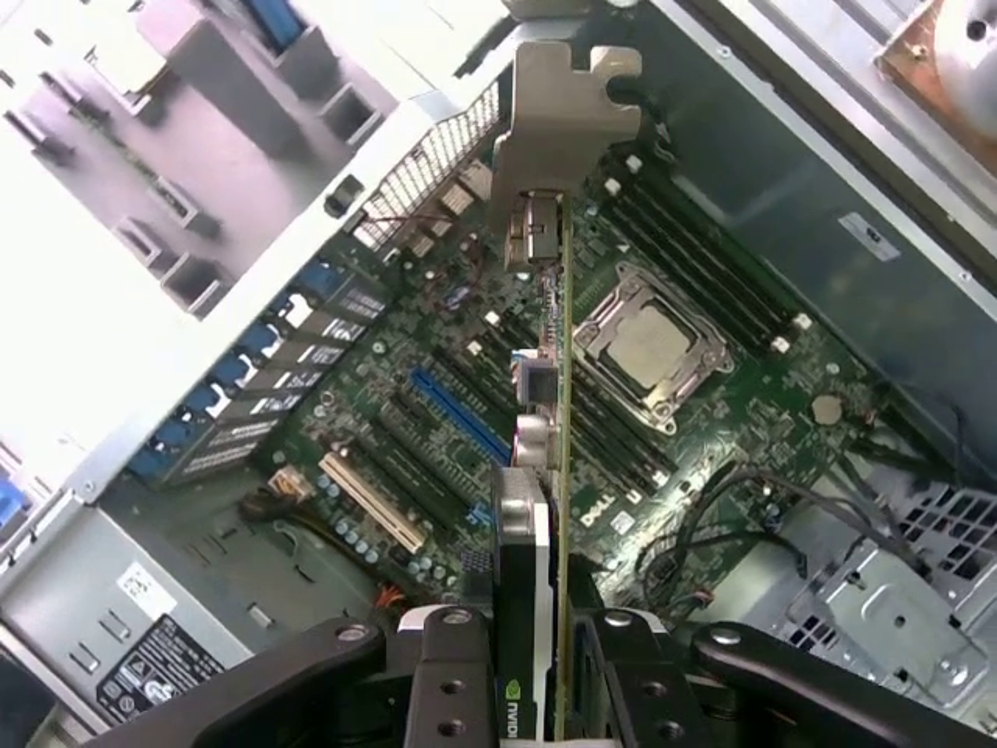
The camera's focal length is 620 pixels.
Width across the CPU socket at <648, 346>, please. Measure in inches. 3.3 in
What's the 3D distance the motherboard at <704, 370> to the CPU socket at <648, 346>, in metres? 0.040 m
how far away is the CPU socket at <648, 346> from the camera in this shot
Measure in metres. 0.397 m
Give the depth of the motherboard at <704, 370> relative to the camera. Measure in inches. 15.7 in
